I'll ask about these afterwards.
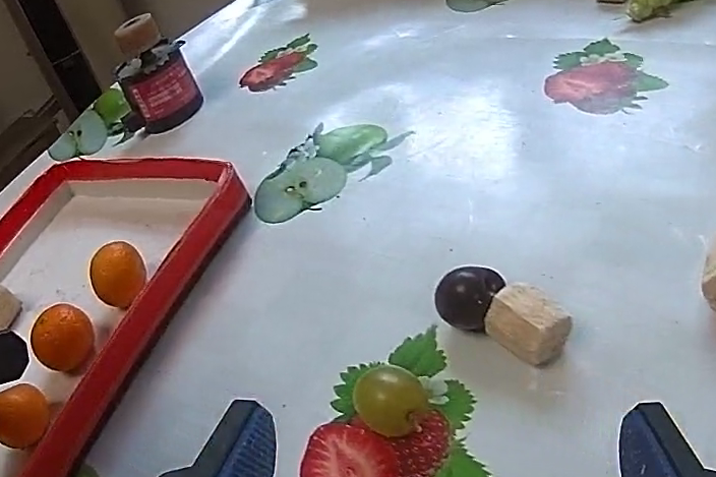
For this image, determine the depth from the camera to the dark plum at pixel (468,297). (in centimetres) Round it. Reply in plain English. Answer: The dark plum at pixel (468,297) appears at a camera distance of 24 cm.
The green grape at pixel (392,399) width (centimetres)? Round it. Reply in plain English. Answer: In reality, the green grape at pixel (392,399) is 3 cm wide.
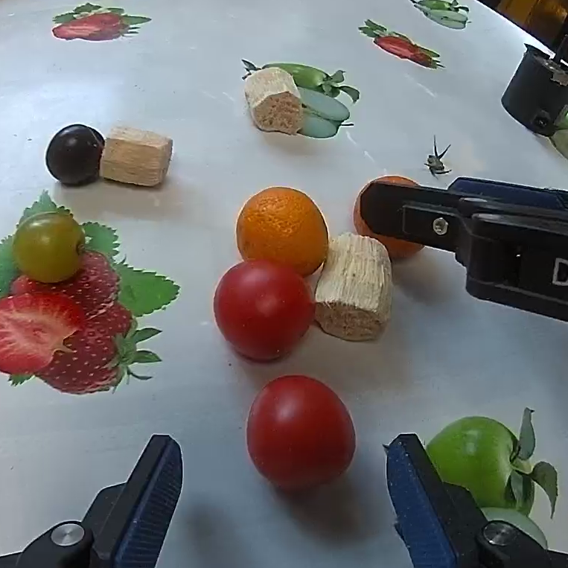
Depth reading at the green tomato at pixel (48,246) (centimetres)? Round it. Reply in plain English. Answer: The distance between the lens and the green tomato at pixel (48,246) is 14 cm.
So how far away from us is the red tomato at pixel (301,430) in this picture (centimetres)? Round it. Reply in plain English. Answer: From the viewpoint of this photo, the red tomato at pixel (301,430) is 12 cm away.
